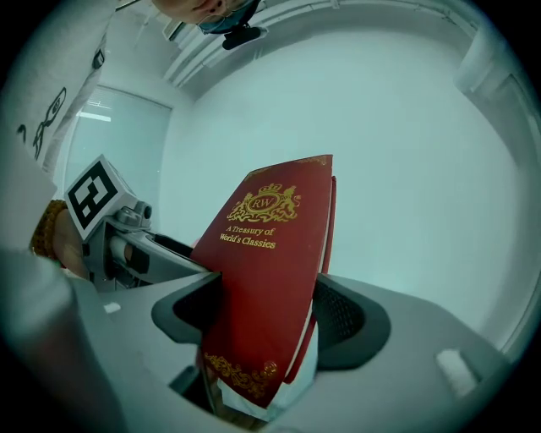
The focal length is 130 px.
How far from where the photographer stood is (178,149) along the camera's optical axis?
140.9 cm

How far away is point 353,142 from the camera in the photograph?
22.26 inches

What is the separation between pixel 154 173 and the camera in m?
1.212

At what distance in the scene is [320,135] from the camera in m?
0.653

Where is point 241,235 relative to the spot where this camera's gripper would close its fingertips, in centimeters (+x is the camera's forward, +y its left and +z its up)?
(1.5, 2.1, 3.1)

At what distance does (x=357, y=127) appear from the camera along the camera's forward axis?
0.544 m

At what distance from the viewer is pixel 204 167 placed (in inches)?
47.26

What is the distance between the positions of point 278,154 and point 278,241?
809mm

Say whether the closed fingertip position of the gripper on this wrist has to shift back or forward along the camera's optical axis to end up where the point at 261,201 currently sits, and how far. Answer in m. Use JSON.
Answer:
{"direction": "forward", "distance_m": 0.031}

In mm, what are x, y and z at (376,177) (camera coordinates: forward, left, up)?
(524, -541, 182)

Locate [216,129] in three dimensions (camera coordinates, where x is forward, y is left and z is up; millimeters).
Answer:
(1101, 535, 841)

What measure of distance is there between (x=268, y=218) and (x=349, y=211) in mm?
642

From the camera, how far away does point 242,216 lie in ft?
0.447

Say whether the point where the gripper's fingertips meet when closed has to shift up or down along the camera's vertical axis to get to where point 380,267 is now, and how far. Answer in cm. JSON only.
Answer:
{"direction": "down", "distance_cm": 23.7}

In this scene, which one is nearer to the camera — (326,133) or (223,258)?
(223,258)

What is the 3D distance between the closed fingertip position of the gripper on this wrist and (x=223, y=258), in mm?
40

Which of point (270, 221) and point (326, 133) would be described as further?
point (326, 133)

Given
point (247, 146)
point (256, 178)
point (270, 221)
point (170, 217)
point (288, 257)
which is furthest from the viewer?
point (170, 217)

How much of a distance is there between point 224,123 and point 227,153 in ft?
1.173

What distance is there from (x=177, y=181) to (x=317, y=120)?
69.12 inches

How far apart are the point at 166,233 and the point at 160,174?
0.776 meters

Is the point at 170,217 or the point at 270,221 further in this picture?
the point at 170,217

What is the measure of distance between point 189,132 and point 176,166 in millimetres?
489

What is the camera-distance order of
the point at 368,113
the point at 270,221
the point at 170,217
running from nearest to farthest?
the point at 270,221, the point at 368,113, the point at 170,217

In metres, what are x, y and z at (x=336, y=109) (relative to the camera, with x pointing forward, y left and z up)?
(0.587, -0.395, 0.619)

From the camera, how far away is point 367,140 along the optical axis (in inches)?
20.76

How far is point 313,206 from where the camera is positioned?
112mm
